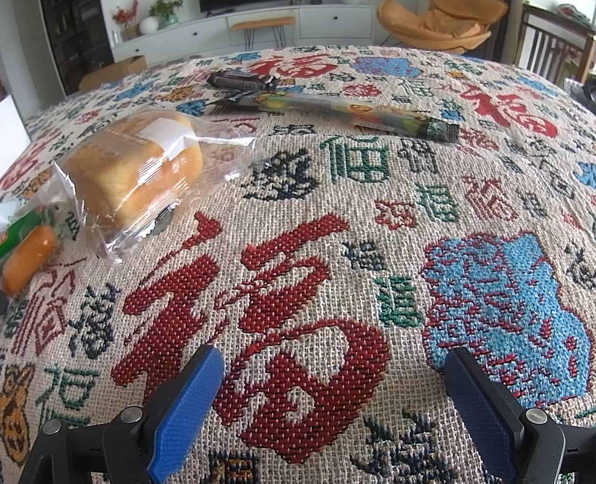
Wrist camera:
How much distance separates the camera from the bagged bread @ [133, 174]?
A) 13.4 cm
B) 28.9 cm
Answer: A
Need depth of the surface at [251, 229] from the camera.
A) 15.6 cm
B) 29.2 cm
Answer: A
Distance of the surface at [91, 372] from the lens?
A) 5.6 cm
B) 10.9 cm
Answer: B
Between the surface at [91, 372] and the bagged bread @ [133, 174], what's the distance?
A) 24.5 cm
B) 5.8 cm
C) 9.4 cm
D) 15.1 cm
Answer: C
